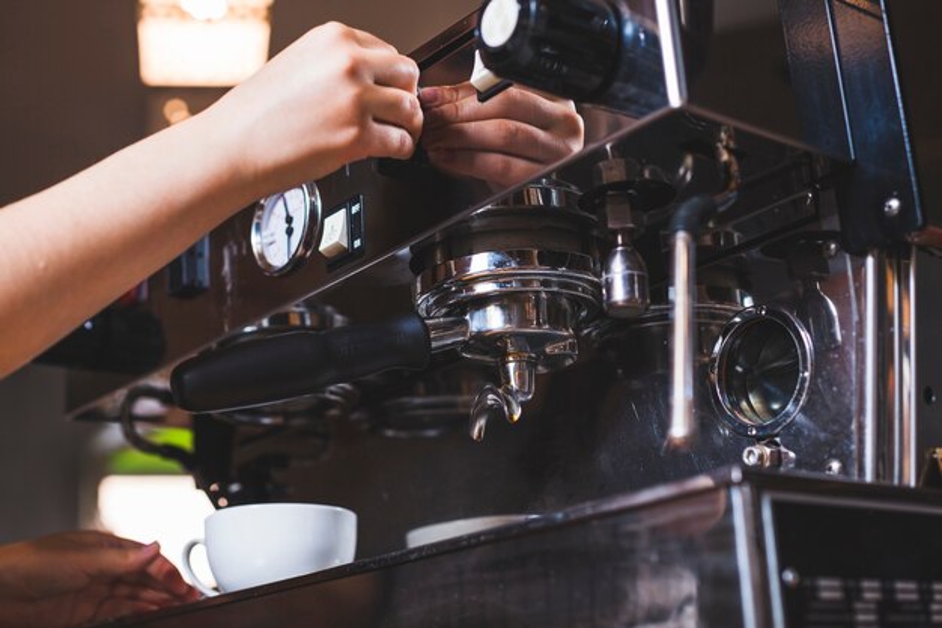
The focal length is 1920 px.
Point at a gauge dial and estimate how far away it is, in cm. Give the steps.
Position in the image: (285, 228)
Edges: (265, 271), (309, 184)
Apparent span = sqrt((309 - 265)^2 + (271 - 184)^2) = 97 px
True span ≈ 5.7 cm
Depth = focal length * true span / apparent span = 1920 * 5.7 / 97 = 112.8 cm
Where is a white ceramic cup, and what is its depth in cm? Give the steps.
Position in the image: (273, 542)
Edges: (184, 559), (355, 529)
Apparent span = sqrt((355 - 184)^2 + (559 - 529)^2) = 174 px
True span ≈ 10.1 cm
Depth = focal length * true span / apparent span = 1920 * 10.1 / 174 = 111.4 cm
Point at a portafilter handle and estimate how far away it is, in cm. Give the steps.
Position in the image: (306, 362)
Edges: (173, 389), (465, 329)
Apparent span = sqrt((465 - 173)^2 + (389 - 329)^2) = 298 px
True span ≈ 15.7 cm
Depth = focal length * true span / apparent span = 1920 * 15.7 / 298 = 101.2 cm
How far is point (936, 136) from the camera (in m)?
0.943
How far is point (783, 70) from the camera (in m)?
0.928
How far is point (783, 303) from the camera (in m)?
0.982
